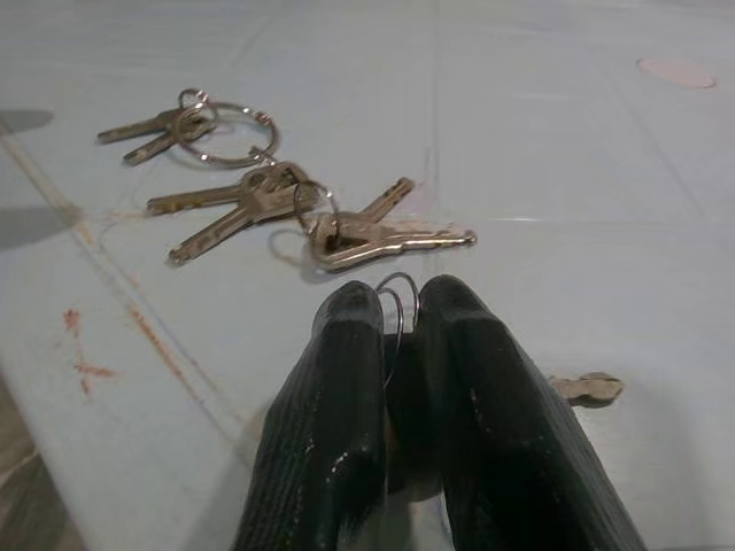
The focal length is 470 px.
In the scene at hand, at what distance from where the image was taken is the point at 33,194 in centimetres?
15.5

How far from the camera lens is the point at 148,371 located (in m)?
0.113

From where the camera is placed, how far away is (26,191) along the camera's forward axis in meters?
0.156

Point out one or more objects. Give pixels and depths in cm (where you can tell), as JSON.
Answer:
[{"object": "thin wire ring", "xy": [399, 296]}, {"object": "key", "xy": [588, 389], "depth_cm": 11.6}]

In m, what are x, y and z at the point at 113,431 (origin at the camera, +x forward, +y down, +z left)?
(0.101, 0.035, 0.054)

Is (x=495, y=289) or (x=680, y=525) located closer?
(x=680, y=525)

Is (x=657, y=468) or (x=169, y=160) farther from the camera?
(x=169, y=160)

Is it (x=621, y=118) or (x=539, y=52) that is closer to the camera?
(x=621, y=118)

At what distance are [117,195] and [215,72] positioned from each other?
104 mm

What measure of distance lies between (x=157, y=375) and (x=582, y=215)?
15.4 centimetres

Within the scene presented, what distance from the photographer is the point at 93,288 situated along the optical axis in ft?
0.424

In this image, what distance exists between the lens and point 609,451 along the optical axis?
10.6 cm

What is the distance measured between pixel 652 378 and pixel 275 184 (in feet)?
0.425

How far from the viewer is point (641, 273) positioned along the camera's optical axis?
0.154m

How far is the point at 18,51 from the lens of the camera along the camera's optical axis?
0.744 feet

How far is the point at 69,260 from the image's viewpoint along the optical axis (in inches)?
5.35

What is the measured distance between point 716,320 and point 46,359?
186mm

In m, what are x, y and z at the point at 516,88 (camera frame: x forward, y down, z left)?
(0.260, -0.102, -0.085)
